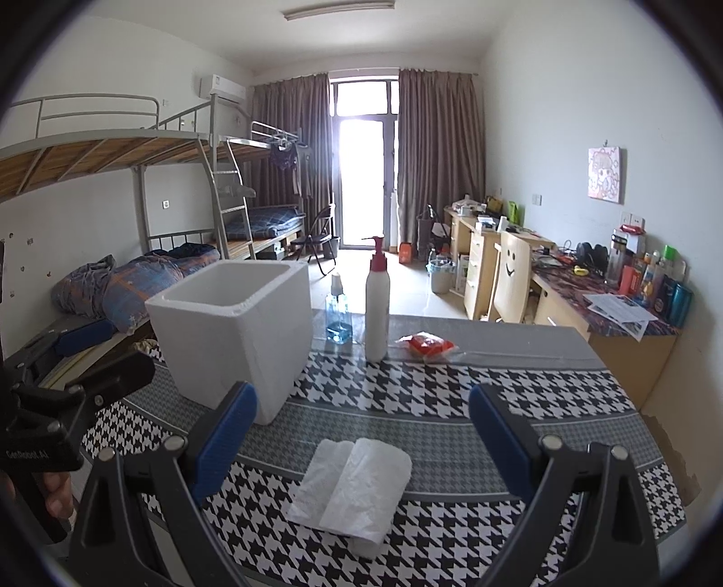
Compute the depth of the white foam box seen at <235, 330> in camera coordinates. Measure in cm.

24.8 cm

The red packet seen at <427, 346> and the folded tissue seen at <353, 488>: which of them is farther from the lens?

the red packet

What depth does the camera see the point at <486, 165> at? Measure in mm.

3084 mm

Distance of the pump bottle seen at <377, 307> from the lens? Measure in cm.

40.7 cm

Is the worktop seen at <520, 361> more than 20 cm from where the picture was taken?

yes

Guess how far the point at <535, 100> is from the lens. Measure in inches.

56.2 in

